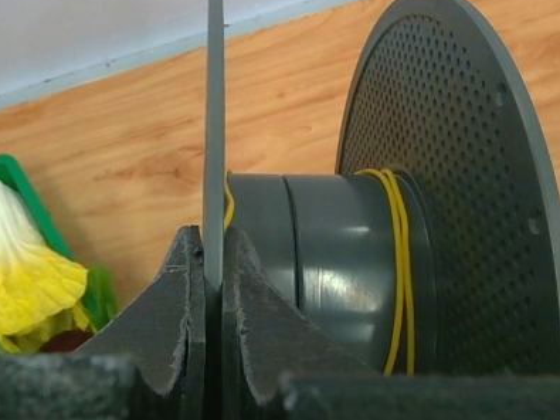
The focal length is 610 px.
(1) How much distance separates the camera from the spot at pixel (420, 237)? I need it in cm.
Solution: 17.8 centimeters.
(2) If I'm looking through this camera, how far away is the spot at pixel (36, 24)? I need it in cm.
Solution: 63.5 centimeters.
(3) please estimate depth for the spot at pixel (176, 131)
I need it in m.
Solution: 0.660 meters.
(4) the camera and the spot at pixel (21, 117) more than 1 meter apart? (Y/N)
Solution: N.
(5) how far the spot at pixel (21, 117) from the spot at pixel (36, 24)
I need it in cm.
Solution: 11.1 centimeters.
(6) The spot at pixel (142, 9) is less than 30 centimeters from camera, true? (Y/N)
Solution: N.
